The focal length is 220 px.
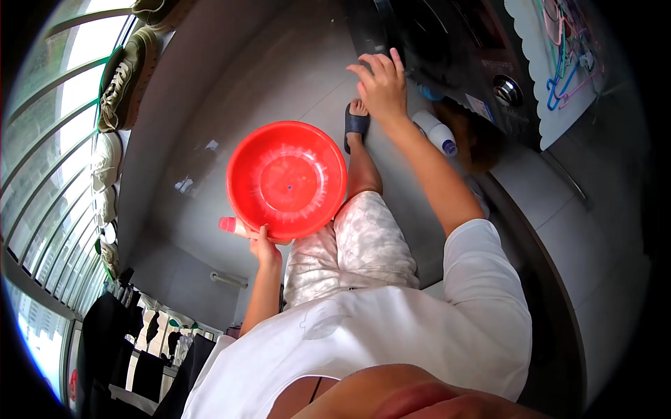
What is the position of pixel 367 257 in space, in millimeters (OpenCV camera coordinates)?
(104, 138, 550)

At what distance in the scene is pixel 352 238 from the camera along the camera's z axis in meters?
0.622

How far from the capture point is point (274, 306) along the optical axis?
1.598 ft

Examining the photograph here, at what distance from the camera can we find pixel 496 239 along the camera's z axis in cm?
26.4

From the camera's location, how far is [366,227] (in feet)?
2.015

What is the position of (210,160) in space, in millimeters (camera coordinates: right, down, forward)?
(-1343, -512, 2185)

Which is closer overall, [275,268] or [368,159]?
[275,268]

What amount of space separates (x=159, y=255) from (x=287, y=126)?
2.189m

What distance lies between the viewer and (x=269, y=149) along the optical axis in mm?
699

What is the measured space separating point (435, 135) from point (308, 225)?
2.201 feet

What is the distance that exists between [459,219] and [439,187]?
0.242 feet

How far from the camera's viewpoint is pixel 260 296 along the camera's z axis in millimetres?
472

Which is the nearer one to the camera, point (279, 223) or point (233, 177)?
point (233, 177)

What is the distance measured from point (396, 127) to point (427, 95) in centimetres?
68.6

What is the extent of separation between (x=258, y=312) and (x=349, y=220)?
0.380m

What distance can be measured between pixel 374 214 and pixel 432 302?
0.417m

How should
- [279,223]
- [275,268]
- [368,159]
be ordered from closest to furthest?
[275,268] → [279,223] → [368,159]

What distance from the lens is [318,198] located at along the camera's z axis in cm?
72.1

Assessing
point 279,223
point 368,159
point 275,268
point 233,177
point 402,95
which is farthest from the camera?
point 368,159

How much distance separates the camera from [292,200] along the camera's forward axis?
28.37 inches

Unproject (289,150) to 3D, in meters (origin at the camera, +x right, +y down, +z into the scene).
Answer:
(-0.135, -0.194, 0.732)

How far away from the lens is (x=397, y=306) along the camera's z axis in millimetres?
252

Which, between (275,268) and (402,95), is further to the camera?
(275,268)
